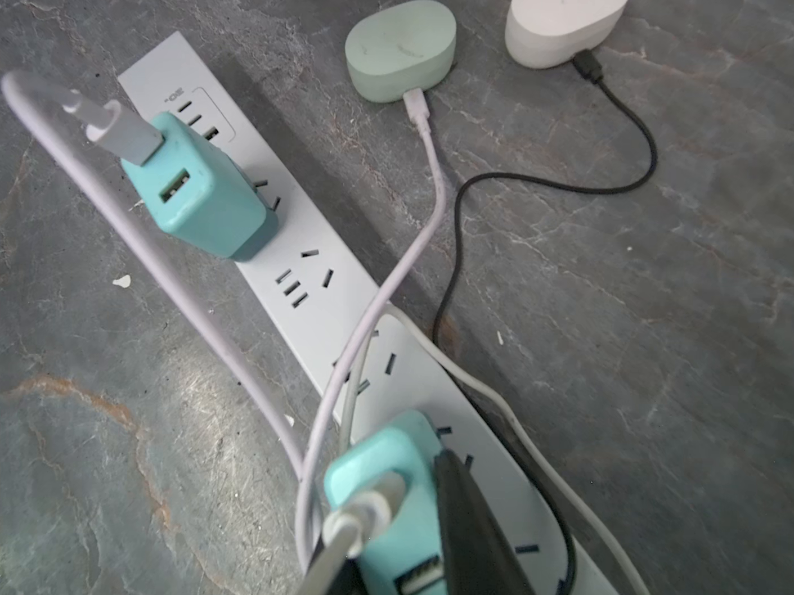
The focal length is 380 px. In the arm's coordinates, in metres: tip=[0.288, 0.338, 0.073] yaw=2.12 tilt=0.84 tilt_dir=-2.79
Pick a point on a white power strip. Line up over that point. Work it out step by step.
White power strip: at (307, 274)
Spot straight below the gripper: (380, 492)
Gap right in the picture ≈ -0.021 m
Gap up in the picture ≈ 0.074 m
Picture right, in the arm's axes = (cos(yaw), sin(yaw)) = (cos(2.12), sin(2.12)) = (-0.522, 0.853)
Picture up, in the arm's axes = (-sin(yaw), cos(yaw)) = (-0.853, -0.522)
Move = gap right × picture right + gap up × picture up = -0.021 × (-0.522, 0.853) + 0.074 × (-0.853, -0.522) = (-0.052, -0.057) m
New position = tip + move = (0.288, 0.338) + (-0.052, -0.057) = (0.236, 0.281) m
Distance to move = √((-0.052)² + (-0.057)²) = 0.077 m
Lined up before the move (within 0.02 m)? 0.077 ≥ 0.02, so no
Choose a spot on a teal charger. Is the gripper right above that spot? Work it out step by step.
Teal charger: at (189, 199)
Spot straight below the gripper: (380, 492)
Gap right in the picture ≈ -0.064 m
Gap up in the picture ≈ 0.083 m
Picture right, in the arm's axes = (cos(yaw), sin(yaw)) = (cos(2.12), sin(2.12)) = (-0.522, 0.853)
Picture up, in the arm's axes = (-sin(yaw), cos(yaw)) = (-0.853, -0.522)
Move = gap right × picture right + gap up × picture up = -0.064 × (-0.522, 0.853) + 0.083 × (-0.853, -0.522) = (-0.037, -0.098) m
New position = tip + move = (0.288, 0.338) + (-0.037, -0.098) = (0.251, 0.240) m
Distance to move = √((-0.037)² + (-0.098)²) = 0.105 m
Lined up (within 0.02 m)? 0.105 ≥ 0.02, so no
